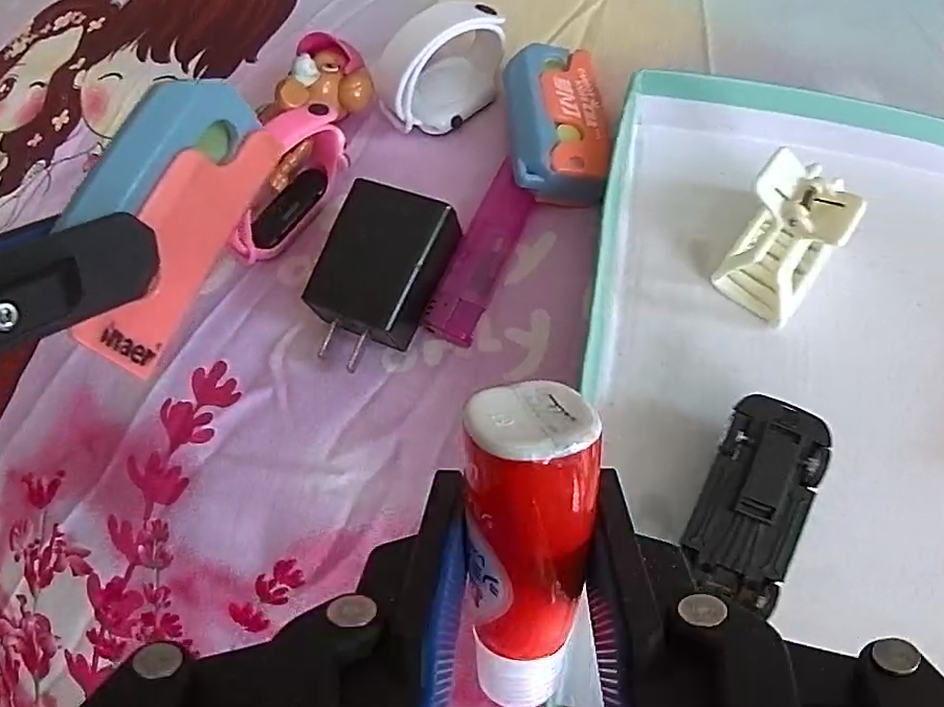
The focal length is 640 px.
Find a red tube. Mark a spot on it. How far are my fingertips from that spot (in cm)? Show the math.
Where the fingertips would meet: pixel (522, 497), depth: about 12.9 cm
Red tube: pixel (533, 515), depth: about 9.5 cm
Ahead = object depth - fingertip depth = 9.5 - 12.9 = -3.4 cm
Right of the fingertips: about 0.1 cm
Down from the fingertips: about -0.7 cm
Distance = sqrt(ahead^2 + right^2 + down^2) = sqrt((-3.4)^2 + 0.1^2 + (-0.7)^2) = 3.5 cm
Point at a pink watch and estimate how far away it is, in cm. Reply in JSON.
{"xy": [287, 196], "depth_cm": 25.2}
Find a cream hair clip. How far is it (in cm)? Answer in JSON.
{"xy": [784, 237], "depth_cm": 19.4}
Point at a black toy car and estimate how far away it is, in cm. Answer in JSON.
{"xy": [763, 483], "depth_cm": 17.1}
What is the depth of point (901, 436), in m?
0.196
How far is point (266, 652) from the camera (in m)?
0.069
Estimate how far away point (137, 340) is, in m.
0.129
